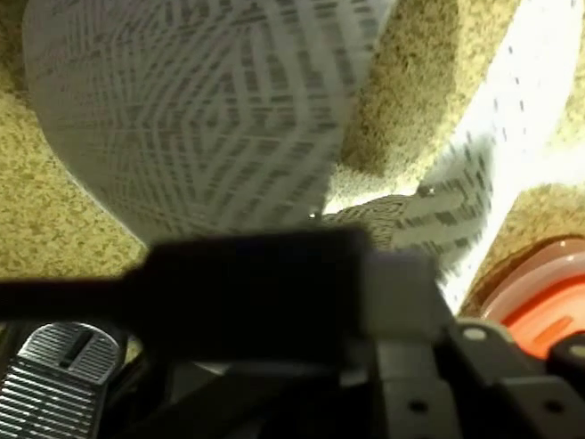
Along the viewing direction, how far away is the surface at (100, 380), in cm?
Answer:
Approximately 62.7 cm.
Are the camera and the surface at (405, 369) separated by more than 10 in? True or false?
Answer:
False
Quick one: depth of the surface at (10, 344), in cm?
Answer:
Looks like 61.7 cm.
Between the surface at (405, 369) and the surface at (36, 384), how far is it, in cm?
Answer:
I'd say 55.8 cm.
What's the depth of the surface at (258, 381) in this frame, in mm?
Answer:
Somewhere near 112 mm.
